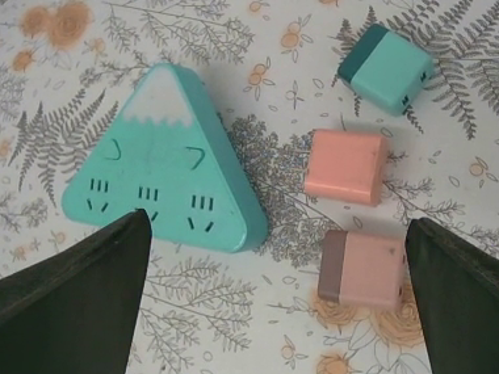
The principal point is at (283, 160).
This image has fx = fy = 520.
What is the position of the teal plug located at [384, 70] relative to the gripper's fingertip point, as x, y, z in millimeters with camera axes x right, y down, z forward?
(62, -73, 161)
